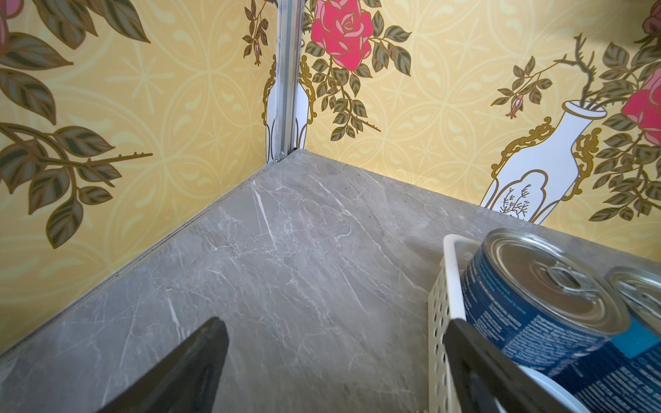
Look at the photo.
The side of the gripper that the dark can at <542, 306> is on is the right.
The side of the gripper that the white basket at <460, 247> is on is the right.
The distance from the camera to the dark can at <542, 306> is 14.1 cm.
Depth-wise, along the approach, the white basket at <460, 247> lies in front of the fingers by 12.2 cm.
